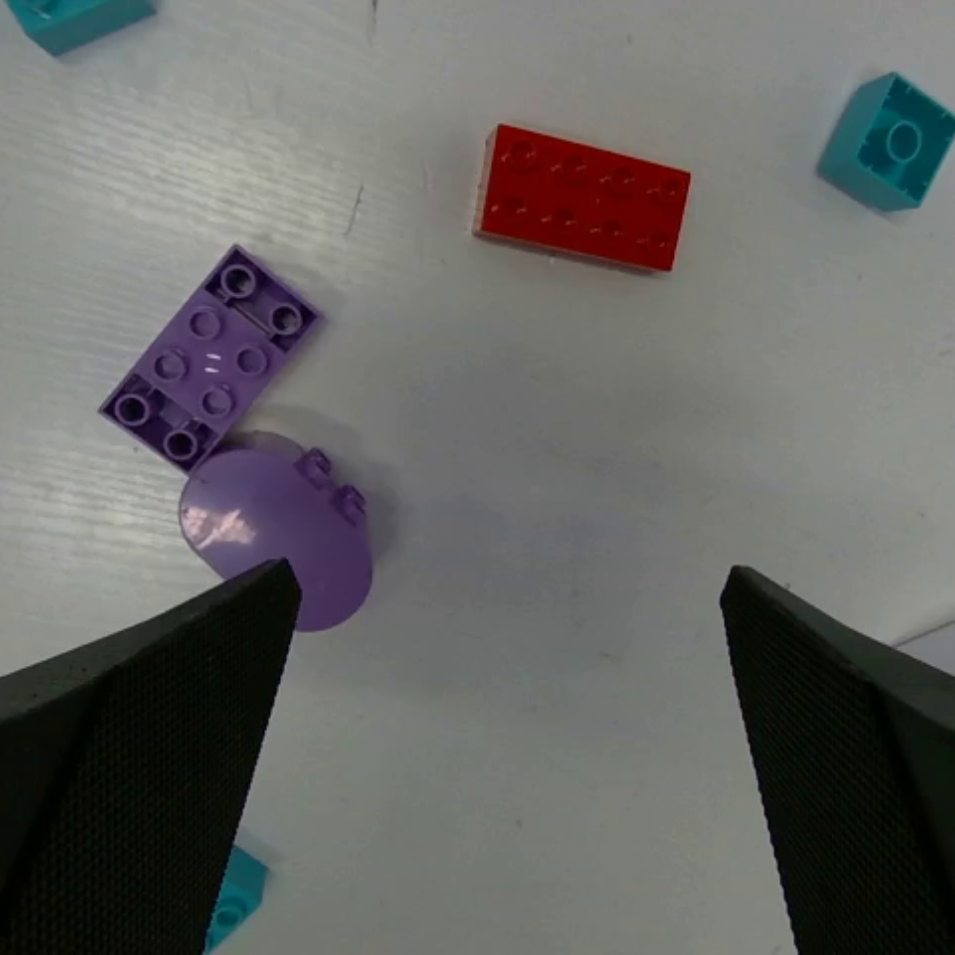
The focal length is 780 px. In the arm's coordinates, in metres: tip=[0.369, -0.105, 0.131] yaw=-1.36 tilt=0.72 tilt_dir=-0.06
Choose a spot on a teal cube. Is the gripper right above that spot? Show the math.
Teal cube: at (890, 140)
Spot straight below the gripper: (441, 466)
Offset right in the image ≈ 0.146 m
Offset up in the image ≈ 0.108 m
Image right, in the arm's axes = (cos(yaw), sin(yaw)) = (cos(-1.36), sin(-1.36)) = (0.209, -0.978)
Image up, in the arm's axes = (-sin(yaw), cos(yaw)) = (0.978, 0.209)
Move = offset right × image right + offset up × image up = 0.146 × (0.209, -0.978) + 0.108 × (0.978, 0.209) = (0.136, -0.120) m
New position = tip + move = (0.369, -0.105) + (0.136, -0.120) = (0.505, -0.225) m
Length of the move = √(0.136² + (-0.120)²) = 0.181 m
Lined up (within 0.02 m)? 0.181 ≥ 0.02, so no
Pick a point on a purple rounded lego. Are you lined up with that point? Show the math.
Purple rounded lego: at (281, 534)
Spot straight below the gripper: (441, 466)
Offset right in the image ≈ -0.050 m
Offset up in the image ≈ -0.014 m
Image right, in the arm's axes = (cos(yaw), sin(yaw)) = (cos(-1.36), sin(-1.36)) = (0.209, -0.978)
Image up, in the arm's axes = (-sin(yaw), cos(yaw)) = (0.978, 0.209)
Move = offset right × image right + offset up × image up = -0.050 × (0.209, -0.978) + (-0.014) × (0.978, 0.209) = (-0.024, 0.046) m
New position = tip + move = (0.369, -0.105) + (-0.024, 0.046) = (0.345, -0.059) m
Length of the move = √((-0.024)² + 0.046²) = 0.052 m
Lined up (within 0.02 m)? 0.052 ≥ 0.02, so no
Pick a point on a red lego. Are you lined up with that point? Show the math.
Red lego: at (581, 197)
Spot straight below the gripper: (441, 466)
Offset right in the image ≈ 0.042 m
Offset up in the image ≈ 0.085 m
Image right, in the arm's axes = (cos(yaw), sin(yaw)) = (cos(-1.36), sin(-1.36)) = (0.209, -0.978)
Image up, in the arm's axes = (-sin(yaw), cos(yaw)) = (0.978, 0.209)
Move = offset right × image right + offset up × image up = 0.042 × (0.209, -0.978) + 0.085 × (0.978, 0.209) = (0.092, -0.023) m
New position = tip + move = (0.369, -0.105) + (0.092, -0.023) = (0.461, -0.128) m
Length of the move = √(0.092² + (-0.023)²) = 0.095 m
Lined up (within 0.02 m)? 0.095 ≥ 0.02, so no
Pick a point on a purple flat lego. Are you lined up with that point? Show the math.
Purple flat lego: at (211, 355)
Spot straight below the gripper: (441, 466)
Offset right in the image ≈ -0.068 m
Offset up in the image ≈ 0.038 m
Image right, in the arm's axes = (cos(yaw), sin(yaw)) = (cos(-1.36), sin(-1.36)) = (0.209, -0.978)
Image up, in the arm's axes = (-sin(yaw), cos(yaw)) = (0.978, 0.209)
Move = offset right × image right + offset up × image up = -0.068 × (0.209, -0.978) + 0.038 × (0.978, 0.209) = (0.023, 0.074) m
New position = tip + move = (0.369, -0.105) + (0.023, 0.074) = (0.392, -0.031) m
Length of the move = √(0.023² + 0.074²) = 0.077 m
Lined up (within 0.02 m)? 0.077 ≥ 0.02, so no
